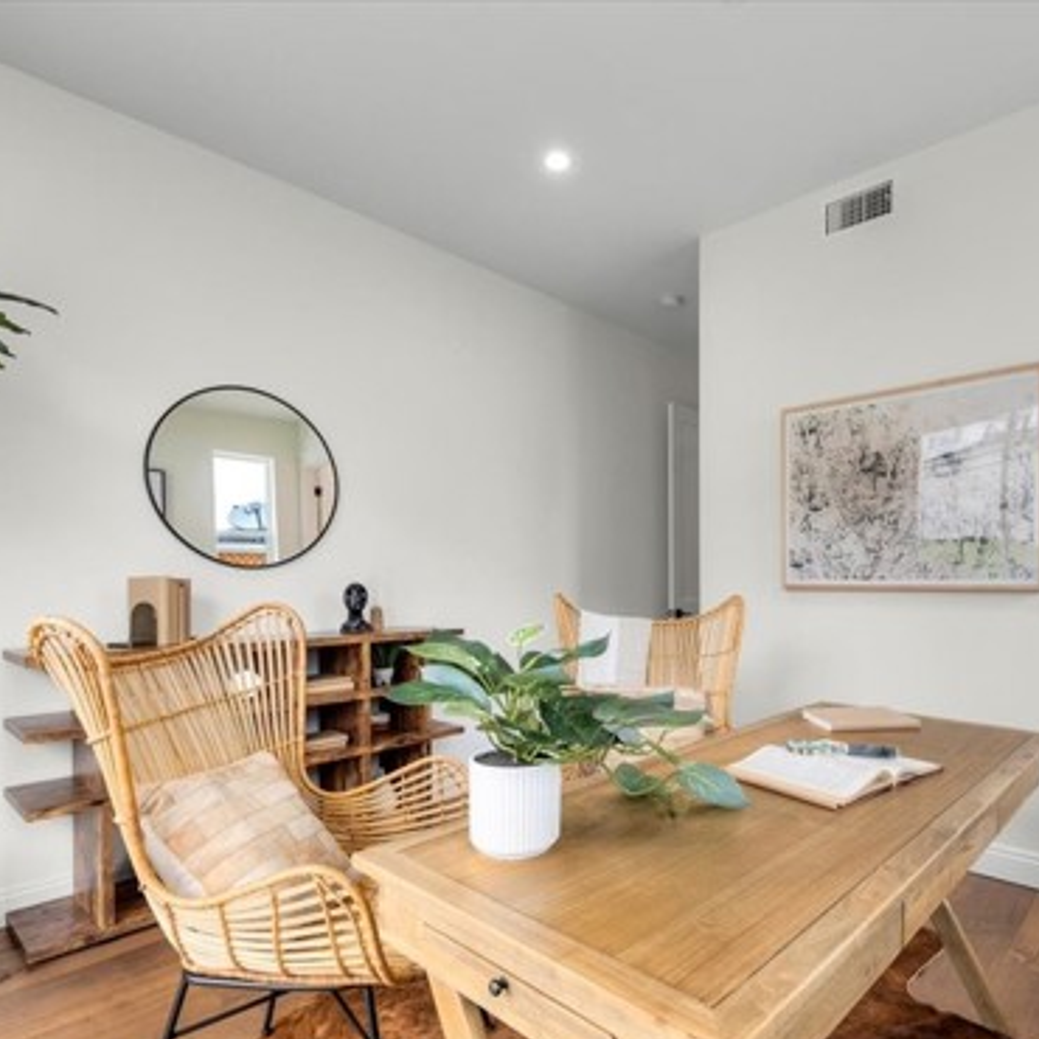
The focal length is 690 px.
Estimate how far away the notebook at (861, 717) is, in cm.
190.5
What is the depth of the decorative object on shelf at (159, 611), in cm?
232.2
